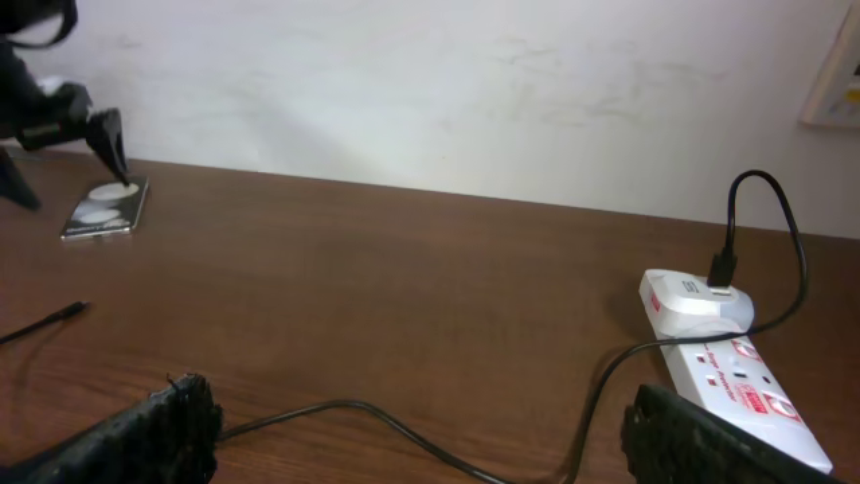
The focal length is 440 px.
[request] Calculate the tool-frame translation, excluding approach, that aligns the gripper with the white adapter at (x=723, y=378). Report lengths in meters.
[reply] 0.206 right; 0.141 down
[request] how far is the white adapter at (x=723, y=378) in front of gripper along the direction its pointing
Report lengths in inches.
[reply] 6.4
